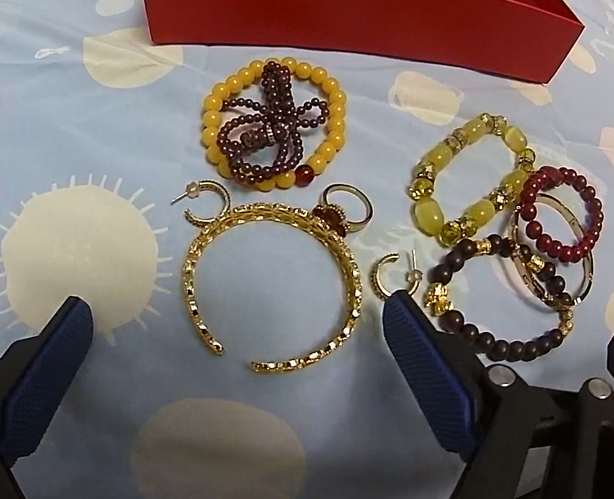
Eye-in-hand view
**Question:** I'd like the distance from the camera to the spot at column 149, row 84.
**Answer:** 153 millimetres

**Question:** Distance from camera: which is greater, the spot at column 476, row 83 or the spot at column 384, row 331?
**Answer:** the spot at column 476, row 83

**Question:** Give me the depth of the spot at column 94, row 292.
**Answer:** 118 millimetres

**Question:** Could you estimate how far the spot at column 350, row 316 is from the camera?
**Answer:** 128 millimetres

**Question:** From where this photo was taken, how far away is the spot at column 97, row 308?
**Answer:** 116 millimetres

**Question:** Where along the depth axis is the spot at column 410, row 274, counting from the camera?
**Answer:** 139 millimetres

